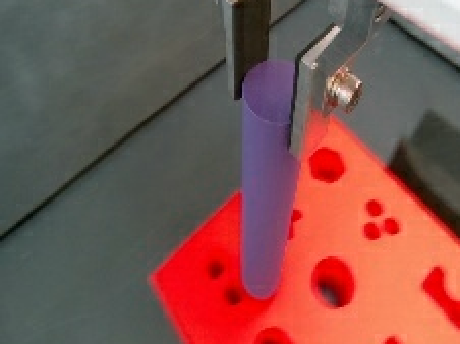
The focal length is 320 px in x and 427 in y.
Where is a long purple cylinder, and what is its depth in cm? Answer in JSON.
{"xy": [269, 174], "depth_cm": 17.0}
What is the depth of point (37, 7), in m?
0.337
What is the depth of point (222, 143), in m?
0.401
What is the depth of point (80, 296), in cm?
31.3
